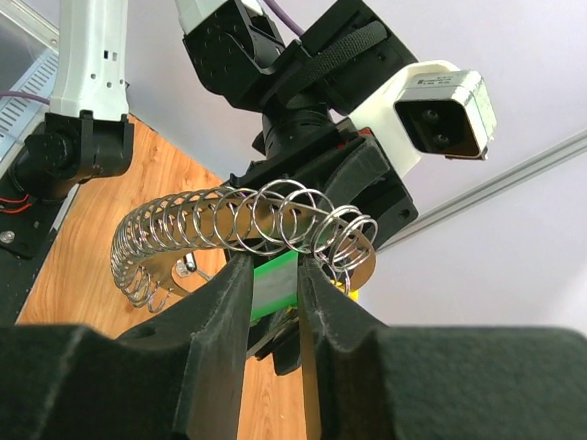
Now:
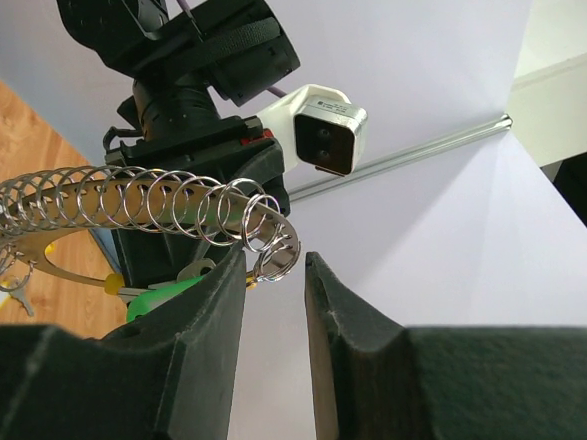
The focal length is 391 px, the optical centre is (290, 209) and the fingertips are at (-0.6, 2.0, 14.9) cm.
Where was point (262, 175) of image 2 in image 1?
[360, 177]
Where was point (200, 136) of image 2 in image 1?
[296, 151]
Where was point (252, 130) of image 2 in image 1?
[344, 132]
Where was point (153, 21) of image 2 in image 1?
[269, 57]
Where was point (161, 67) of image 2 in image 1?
[276, 96]
